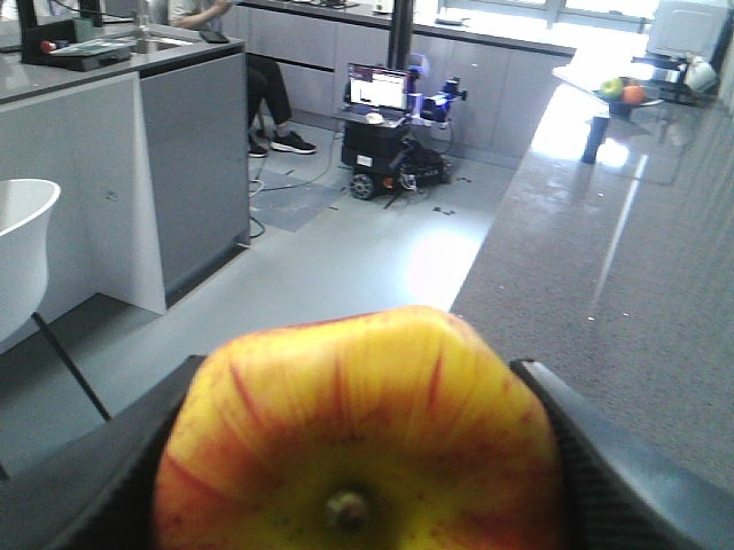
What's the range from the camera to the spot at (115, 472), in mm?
77
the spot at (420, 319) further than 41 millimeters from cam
yes
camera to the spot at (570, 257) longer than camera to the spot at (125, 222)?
no
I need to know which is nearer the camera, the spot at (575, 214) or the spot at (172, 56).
spot at (575, 214)
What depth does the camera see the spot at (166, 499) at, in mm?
86
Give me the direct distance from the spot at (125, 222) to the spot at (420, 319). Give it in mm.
2138
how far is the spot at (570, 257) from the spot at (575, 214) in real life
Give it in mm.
219
